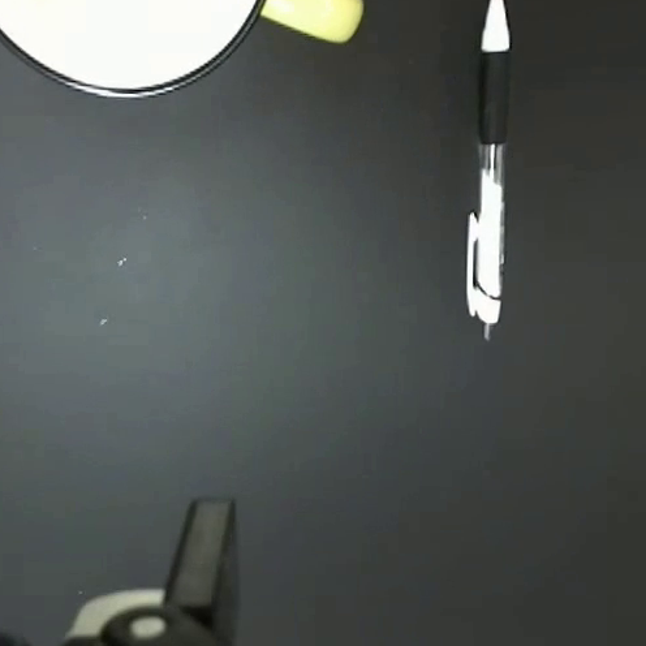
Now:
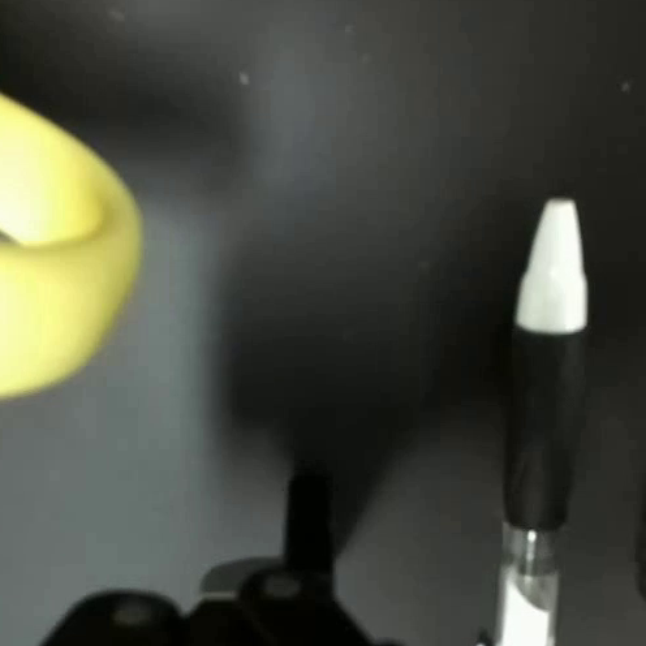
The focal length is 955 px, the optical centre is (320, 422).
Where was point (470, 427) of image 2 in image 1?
[464, 105]
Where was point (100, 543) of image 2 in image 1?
[301, 174]
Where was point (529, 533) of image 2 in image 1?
[490, 146]
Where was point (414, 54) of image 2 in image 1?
out of view
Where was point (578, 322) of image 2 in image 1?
[507, 47]
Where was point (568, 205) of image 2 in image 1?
out of view
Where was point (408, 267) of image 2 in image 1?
[436, 30]
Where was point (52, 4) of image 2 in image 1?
out of view
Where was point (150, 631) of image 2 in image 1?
on the gripper
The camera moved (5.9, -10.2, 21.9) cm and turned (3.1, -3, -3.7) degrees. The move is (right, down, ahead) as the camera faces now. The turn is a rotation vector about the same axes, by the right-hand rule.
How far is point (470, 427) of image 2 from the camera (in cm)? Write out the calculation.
In image 1: (464, 105)
Lens distortion: small
Without the rotation = (464, 105) rotated by (-3.1, 3, 3.7) degrees = (531, 170)
Disparity in y = 170 - 427 = -257 px
Pixels from centre = 170 - 422 = -252 px
Depth = (focal length × move down - pixels from centre × move ahead) / disparity = (955 × (-10.2) - (-252) × 21.9) / (-257) = (-9741 - (-5518.8)) / (-257) = -4222.2 / (-257) = 16.4 cm
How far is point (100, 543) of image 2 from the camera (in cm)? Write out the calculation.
In image 1: (301, 174)
Lens distortion: small
Without the rotation = (301, 174) rotated by (-3.1, 3, 3.7) degrees = (365, 229)
Disparity in y = 229 - 543 = -314 px
Pixels from centre = 229 - 422 = -193 px
Depth = (focal length × move down - pixels from centre × move ahead) / disparity = (955 × (-10.2) - (-193) × 21.9) / (-314) = (-9741 - (-4226.7)) / (-314) = -5514.3 / (-314) = 17.6 cm
